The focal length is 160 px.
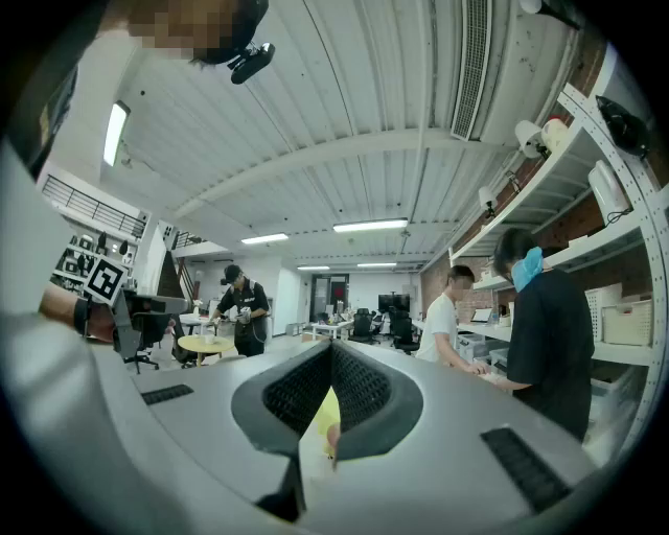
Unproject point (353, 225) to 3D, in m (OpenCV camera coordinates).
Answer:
(0.314, -0.625, 2.511)

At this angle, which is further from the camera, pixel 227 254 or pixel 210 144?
pixel 227 254

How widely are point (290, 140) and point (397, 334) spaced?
12.673 ft

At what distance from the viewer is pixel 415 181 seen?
5.425 ft

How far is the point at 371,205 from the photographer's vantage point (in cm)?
256.4

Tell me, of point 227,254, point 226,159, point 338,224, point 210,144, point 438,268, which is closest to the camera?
point 210,144

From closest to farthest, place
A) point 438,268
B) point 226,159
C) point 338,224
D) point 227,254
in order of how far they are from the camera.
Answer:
point 226,159 < point 338,224 < point 438,268 < point 227,254

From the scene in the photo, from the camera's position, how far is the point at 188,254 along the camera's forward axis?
5.052 meters

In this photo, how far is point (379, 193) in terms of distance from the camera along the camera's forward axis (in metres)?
2.268

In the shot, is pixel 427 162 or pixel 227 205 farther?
pixel 227 205

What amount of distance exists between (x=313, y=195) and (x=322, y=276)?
3.816 meters

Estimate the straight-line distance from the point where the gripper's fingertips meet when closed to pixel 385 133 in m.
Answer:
1.847

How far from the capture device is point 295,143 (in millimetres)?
1494

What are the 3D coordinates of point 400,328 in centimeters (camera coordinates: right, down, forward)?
(147.5, 145.2, 320.6)

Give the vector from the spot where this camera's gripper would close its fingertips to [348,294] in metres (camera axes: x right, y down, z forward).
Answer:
(0.531, 1.093, 5.685)

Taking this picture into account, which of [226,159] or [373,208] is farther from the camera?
[373,208]

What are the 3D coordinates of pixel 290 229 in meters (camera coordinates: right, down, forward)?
(-1.049, -0.807, 3.595)

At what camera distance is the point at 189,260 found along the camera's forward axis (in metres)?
5.490

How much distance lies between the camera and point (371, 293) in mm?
5667

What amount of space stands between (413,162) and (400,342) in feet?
10.837

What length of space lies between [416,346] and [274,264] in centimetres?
479.2

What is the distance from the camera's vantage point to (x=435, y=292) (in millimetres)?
4119

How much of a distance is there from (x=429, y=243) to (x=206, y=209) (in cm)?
540.9

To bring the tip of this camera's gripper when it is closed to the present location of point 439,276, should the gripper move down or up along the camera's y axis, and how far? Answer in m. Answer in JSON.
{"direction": "down", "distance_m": 0.303}

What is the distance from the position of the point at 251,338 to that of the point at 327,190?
7.380ft

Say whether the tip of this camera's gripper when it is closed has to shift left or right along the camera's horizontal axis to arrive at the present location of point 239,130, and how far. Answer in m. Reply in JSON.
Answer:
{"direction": "left", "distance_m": 1.018}

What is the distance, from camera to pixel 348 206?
2.647m
